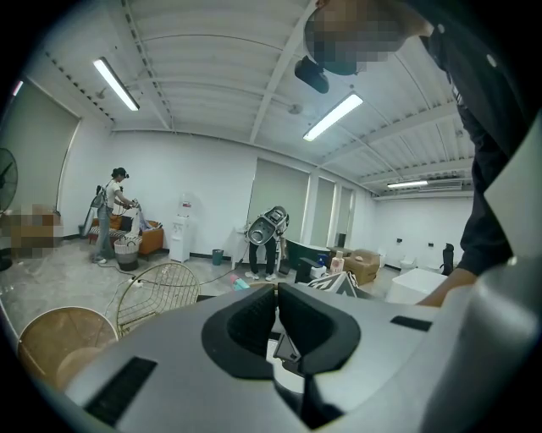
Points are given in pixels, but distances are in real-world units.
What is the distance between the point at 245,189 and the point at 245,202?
0.971 feet

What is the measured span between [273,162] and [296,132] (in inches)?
36.87

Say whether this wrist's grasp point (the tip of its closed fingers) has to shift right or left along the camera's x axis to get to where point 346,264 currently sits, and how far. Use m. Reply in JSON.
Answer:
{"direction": "right", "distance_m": 1.590}

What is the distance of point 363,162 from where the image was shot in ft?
8.511

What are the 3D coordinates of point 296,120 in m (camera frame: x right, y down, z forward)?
(0.424, -1.673, 1.855)

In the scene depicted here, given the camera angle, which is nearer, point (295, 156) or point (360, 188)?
point (295, 156)

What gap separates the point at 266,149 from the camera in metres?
2.792

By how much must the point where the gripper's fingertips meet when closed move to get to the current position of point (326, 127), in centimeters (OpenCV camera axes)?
(77.3, -136.0, 141.7)

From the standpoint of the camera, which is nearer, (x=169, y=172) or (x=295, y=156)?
(x=169, y=172)

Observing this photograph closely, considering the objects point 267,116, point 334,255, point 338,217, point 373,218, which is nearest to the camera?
point 267,116

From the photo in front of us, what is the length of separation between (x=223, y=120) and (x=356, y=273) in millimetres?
3973

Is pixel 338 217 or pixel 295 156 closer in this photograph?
pixel 295 156

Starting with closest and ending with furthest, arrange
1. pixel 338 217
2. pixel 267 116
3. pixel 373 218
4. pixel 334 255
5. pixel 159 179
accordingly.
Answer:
pixel 267 116 → pixel 159 179 → pixel 334 255 → pixel 338 217 → pixel 373 218

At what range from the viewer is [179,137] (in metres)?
2.145

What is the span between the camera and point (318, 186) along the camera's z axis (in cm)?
333.8

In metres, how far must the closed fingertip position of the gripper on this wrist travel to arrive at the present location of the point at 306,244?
3.170

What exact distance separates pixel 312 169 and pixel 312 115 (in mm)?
1667

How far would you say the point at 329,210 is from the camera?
3.509 meters

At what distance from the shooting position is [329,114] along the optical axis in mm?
1281

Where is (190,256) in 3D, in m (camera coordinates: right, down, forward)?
(-1.704, 0.809, 2.338)

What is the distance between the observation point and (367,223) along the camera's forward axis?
396.8 centimetres

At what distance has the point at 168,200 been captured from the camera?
2.173 m

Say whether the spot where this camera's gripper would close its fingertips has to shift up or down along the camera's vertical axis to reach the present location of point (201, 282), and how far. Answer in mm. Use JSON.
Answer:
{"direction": "down", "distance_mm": 882}

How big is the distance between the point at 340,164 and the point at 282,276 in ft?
10.052

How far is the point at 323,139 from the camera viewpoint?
2.232m

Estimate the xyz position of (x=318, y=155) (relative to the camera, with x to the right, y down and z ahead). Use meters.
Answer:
(1.147, -1.545, 2.848)

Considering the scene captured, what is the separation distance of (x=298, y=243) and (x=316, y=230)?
109.3 centimetres
